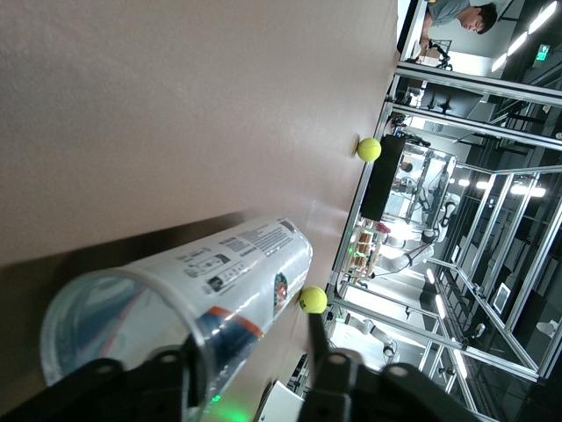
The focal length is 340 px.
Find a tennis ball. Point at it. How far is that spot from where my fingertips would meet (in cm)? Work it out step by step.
Where the fingertips would meet: at (262, 343), depth ≈ 16.4 cm
Tennis ball: at (370, 149), depth ≈ 96.7 cm
Ahead = object depth − fingertip depth = 96.7 − 16.4 = 80.3 cm
Right of the fingertips ≈ 25.6 cm
Down from the fingertips ≈ -24.9 cm
Distance = √(ahead² + right² + down²) = √(80.3² + 25.6² + (-24.9)²) = 87.9 cm
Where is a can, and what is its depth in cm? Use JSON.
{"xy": [215, 290], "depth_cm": 15.1}
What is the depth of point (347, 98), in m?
0.613
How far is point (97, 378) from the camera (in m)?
0.105
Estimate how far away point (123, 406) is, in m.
0.105
